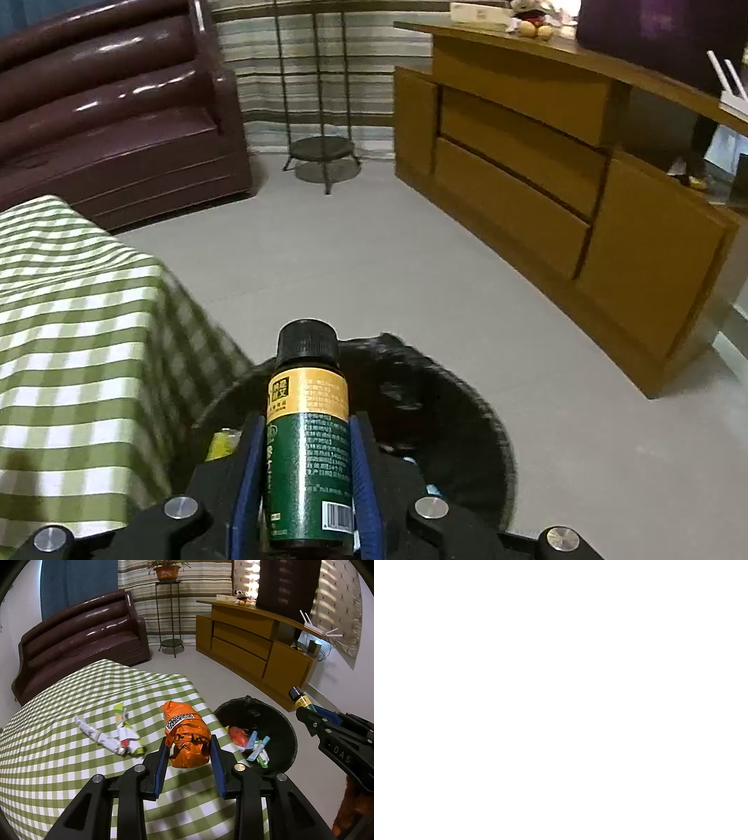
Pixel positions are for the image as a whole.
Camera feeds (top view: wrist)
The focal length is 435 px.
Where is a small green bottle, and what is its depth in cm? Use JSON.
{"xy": [309, 457], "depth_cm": 10.0}
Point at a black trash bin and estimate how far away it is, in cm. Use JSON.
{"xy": [449, 422], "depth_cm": 30.5}
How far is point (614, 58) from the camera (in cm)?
84.4
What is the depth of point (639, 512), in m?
0.604
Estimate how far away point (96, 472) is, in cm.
17.4
